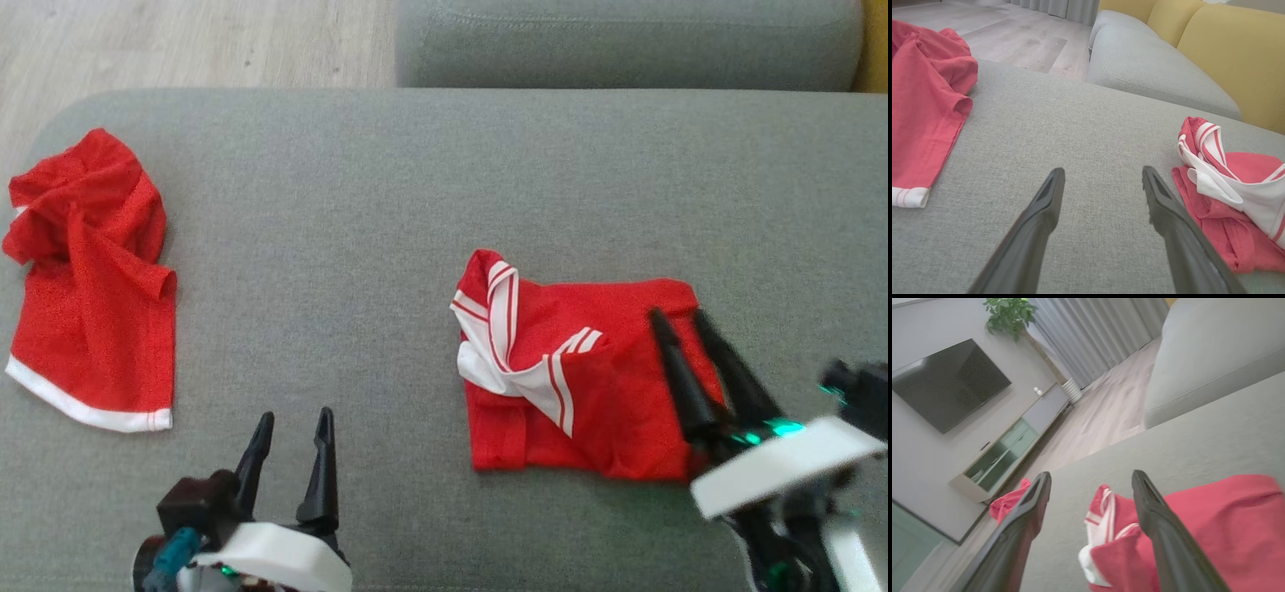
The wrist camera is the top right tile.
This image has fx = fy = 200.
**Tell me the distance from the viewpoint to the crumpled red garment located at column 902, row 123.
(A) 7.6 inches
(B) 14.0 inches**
(A)

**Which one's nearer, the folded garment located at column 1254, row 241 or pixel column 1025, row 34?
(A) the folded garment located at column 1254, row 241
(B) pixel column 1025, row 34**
(A)

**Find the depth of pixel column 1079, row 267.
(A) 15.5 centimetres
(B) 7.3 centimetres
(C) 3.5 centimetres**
(A)

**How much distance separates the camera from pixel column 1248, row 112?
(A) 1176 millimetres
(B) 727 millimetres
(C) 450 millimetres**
(B)

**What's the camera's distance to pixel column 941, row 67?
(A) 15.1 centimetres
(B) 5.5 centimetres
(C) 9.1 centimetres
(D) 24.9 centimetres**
(D)

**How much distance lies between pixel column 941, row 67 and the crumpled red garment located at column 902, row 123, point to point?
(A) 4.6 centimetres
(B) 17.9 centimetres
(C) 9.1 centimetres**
(C)

